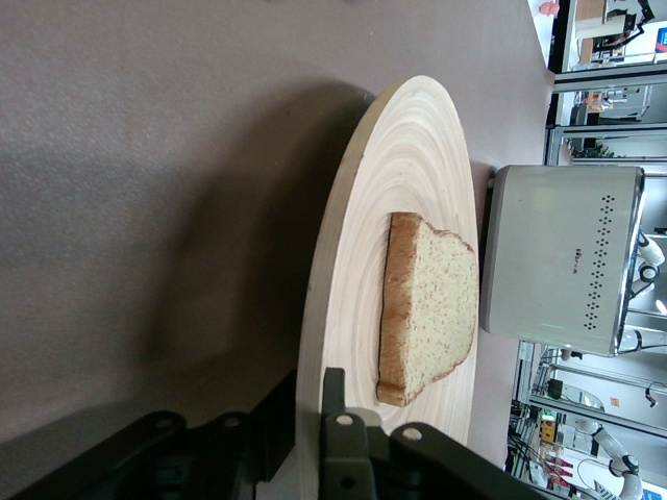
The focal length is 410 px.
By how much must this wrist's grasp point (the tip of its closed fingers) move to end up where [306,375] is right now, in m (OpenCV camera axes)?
(0.001, -0.024, -0.036)

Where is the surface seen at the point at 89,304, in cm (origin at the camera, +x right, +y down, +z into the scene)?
(-7.1, 1.4, 11.5)

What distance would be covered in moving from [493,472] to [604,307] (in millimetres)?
497

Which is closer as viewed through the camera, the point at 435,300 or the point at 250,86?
the point at 250,86

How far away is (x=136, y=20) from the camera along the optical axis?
0.118 meters

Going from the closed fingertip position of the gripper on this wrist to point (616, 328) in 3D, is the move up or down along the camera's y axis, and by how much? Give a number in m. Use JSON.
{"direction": "down", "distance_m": 0.029}

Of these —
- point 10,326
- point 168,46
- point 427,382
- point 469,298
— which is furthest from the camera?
point 469,298

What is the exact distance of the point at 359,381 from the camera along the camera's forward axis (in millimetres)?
206

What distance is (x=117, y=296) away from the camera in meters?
0.122

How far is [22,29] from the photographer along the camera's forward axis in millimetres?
95

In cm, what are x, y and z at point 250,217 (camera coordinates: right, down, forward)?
(-3.6, -1.5, 16.8)

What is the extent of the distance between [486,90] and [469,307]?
31.9 centimetres

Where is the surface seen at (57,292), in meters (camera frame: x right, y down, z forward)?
(-0.075, 0.010, 0.108)

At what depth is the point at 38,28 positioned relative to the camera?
0.098 m

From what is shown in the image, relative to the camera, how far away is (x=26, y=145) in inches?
3.86

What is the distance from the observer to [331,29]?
0.203 meters

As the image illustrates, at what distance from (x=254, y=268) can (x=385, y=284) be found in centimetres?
8.5

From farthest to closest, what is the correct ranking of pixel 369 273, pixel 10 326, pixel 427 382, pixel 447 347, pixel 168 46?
pixel 447 347, pixel 427 382, pixel 369 273, pixel 168 46, pixel 10 326

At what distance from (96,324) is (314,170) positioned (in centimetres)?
12.2

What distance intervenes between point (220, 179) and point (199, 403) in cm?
8.6

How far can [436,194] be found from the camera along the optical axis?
28.6cm

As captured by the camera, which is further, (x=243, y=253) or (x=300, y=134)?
(x=300, y=134)

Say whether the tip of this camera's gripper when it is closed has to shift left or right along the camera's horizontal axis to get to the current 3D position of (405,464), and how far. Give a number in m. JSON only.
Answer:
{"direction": "right", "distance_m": 0.028}

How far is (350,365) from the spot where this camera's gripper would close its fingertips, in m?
0.037

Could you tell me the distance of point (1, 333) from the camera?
0.098 m

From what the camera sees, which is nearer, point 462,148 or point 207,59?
point 207,59
